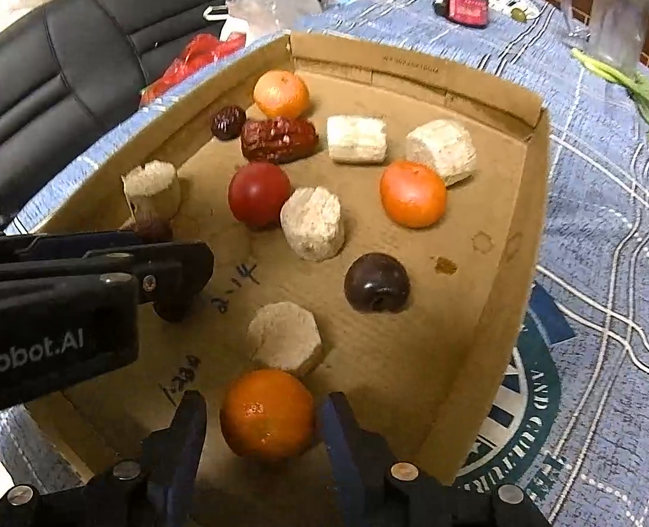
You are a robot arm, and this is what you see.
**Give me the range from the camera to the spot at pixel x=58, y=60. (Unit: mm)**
About 659 mm

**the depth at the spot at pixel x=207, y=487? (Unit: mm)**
About 115 mm

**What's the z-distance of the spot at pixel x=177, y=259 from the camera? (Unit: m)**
About 0.118 m

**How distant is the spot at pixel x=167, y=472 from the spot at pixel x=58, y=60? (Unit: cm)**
About 105.3 cm

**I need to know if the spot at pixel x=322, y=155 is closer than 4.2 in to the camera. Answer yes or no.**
No

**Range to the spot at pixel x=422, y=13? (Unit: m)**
About 0.361 m

